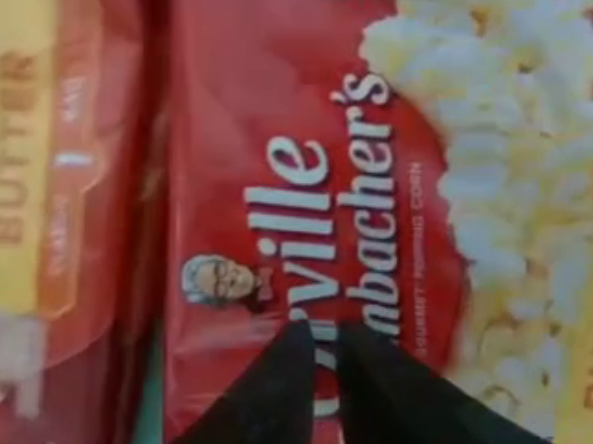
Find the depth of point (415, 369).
0.082 m

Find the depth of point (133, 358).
0.120 m

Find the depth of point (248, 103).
0.102 m

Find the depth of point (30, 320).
0.113 m

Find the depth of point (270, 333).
0.110 m

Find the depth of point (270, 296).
0.108 m

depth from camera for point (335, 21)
0.099 m

